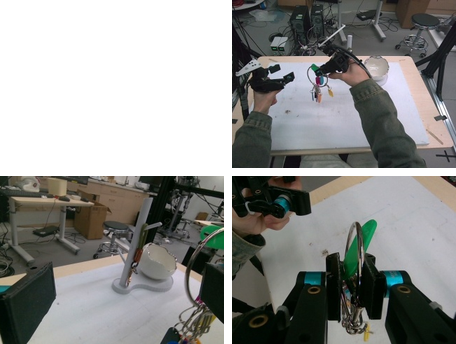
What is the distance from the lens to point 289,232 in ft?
1.445

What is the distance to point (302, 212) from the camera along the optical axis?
14.2cm

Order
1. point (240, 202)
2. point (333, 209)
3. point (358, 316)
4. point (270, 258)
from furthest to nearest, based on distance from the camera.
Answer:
point (333, 209) > point (270, 258) > point (240, 202) > point (358, 316)

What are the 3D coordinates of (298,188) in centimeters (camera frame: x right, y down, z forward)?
(-6.2, -9.6, 20.1)

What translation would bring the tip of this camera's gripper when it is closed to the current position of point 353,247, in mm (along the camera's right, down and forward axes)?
(7, -19, 21)

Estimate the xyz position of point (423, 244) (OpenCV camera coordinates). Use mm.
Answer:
(185, -35, 369)

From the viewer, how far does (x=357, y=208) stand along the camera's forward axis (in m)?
0.442

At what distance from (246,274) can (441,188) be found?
1372 mm

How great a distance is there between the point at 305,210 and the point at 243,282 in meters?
1.328

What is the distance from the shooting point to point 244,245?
24.2 centimetres

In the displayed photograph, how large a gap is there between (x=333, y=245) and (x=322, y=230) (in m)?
0.063

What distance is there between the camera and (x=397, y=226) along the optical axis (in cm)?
40.0

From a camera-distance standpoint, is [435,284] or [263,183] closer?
[263,183]

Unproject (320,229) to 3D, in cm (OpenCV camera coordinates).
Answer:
(-6.7, -8.7, 42.9)

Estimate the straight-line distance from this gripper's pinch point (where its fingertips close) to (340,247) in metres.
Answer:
0.287

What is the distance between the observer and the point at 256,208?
0.137 meters

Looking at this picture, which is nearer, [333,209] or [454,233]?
[454,233]

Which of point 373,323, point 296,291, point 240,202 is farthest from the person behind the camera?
point 373,323

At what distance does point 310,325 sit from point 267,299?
1.218 m

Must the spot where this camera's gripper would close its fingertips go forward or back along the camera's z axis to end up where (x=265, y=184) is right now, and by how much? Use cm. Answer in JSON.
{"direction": "forward", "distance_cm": 4.2}

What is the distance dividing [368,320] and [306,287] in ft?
0.910

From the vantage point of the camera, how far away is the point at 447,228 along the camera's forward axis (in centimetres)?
37.9

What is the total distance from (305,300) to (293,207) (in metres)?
0.109

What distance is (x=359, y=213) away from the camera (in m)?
0.434

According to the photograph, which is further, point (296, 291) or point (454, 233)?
point (454, 233)

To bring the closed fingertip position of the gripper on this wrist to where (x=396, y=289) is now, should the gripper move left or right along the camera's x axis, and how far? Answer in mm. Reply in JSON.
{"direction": "right", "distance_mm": 24}

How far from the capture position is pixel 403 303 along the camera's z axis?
6.3 cm
